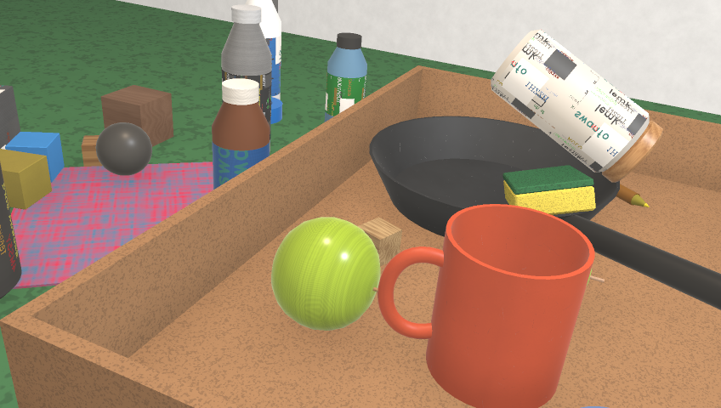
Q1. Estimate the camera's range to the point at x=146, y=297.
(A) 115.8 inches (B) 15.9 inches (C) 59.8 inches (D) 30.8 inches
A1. B

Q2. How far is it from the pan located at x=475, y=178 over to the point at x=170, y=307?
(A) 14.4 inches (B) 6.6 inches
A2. A

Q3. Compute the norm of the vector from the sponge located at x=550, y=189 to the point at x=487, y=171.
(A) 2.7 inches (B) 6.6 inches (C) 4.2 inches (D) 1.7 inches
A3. B

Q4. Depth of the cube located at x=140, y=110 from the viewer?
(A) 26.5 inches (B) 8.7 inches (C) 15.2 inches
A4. A

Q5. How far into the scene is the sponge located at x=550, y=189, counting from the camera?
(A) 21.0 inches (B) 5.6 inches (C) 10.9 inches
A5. A

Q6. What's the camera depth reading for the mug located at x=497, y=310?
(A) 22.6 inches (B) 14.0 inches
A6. B

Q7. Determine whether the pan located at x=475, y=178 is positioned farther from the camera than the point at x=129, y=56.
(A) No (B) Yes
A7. A

